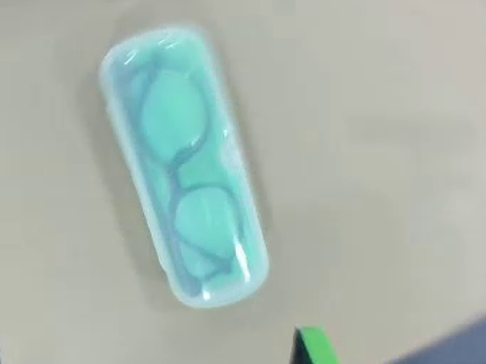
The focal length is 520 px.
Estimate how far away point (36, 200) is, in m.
0.301
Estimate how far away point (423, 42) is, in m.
0.301
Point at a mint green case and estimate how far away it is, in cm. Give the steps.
Pixel: (173, 123)
Edge pixels: (146, 34), (227, 303)
Apparent size = sqrt((227 - 146)**2 + (303 - 34)**2) = 281 px
Physical size ~ 16.4 cm
Depth = focal length * physical size / apparent size = 520 * 16.4 / 281 = 30.3 cm
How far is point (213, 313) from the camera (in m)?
0.335
